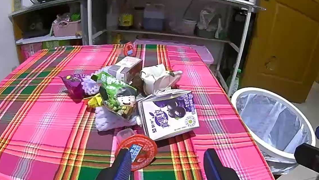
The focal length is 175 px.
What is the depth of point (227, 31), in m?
1.303
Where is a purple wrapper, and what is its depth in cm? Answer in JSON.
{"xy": [73, 84], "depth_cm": 26.4}
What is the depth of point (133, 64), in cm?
30.6
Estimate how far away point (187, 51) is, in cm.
55.1
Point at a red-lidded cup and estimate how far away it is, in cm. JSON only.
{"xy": [139, 150], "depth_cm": 18.3}
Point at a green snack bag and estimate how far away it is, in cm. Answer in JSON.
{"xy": [114, 92], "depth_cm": 21.1}
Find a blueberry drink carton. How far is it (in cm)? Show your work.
Location: (168, 117)
Endpoints: (140, 120), (195, 106)
Apparent size = √((195 - 140)² + (120 - 106)²) = 57 px
True size ≈ 7.3 cm
Distance = focal length · true size / apparent size = 175 · 7.3 / 57 = 22.4 cm
